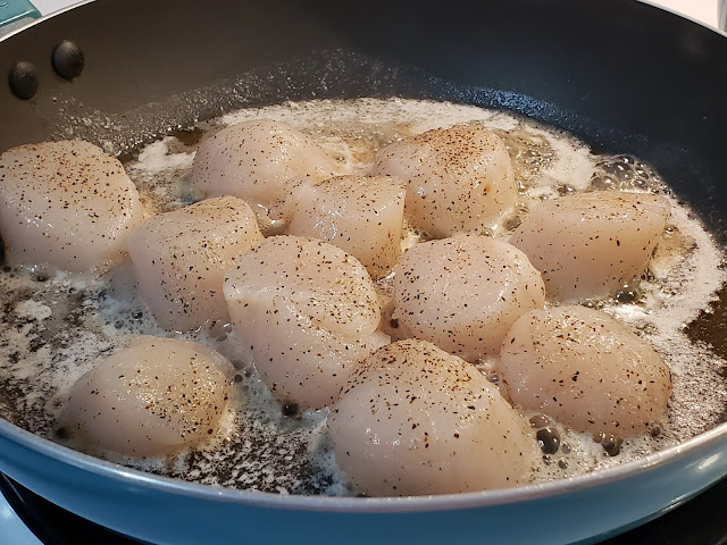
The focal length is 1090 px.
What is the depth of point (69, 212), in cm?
29.9
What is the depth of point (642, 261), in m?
0.301
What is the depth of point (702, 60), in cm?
34.0
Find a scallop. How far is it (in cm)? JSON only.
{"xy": [426, 426], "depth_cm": 23.8}
